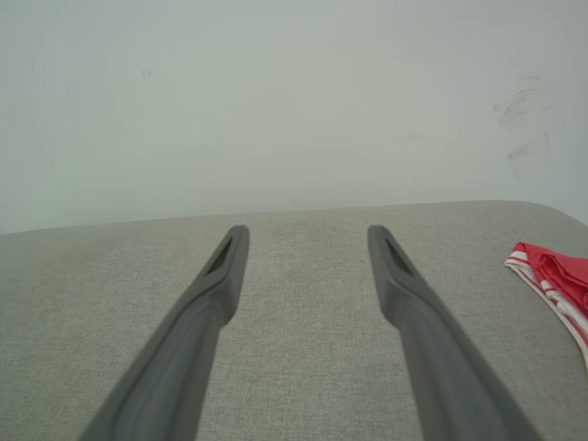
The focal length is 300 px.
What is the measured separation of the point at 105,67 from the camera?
637 mm

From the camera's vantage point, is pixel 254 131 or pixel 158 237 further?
pixel 254 131

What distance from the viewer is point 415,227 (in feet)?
1.33

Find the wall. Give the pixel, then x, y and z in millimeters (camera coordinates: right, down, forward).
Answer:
(305, 110), at (24, -230, 615)

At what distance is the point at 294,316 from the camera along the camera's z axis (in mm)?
278

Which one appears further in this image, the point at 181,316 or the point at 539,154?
the point at 539,154

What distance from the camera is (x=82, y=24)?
1.984 ft

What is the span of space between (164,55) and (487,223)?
667 mm

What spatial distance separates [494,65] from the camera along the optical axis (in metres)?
0.53

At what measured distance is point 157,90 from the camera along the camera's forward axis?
0.64m

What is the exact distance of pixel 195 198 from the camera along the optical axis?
74.6cm

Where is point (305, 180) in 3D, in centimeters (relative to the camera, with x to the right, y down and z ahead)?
(2.6, -9.4, 68.4)

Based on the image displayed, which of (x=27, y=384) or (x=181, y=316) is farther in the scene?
(x=27, y=384)

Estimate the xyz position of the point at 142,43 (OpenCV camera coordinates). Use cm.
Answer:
(-31.1, -36.3, 60.5)

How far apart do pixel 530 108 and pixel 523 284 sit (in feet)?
1.48

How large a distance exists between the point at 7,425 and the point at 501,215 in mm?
577

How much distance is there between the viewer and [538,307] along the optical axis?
256 millimetres

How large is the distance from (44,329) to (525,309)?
46.5 centimetres
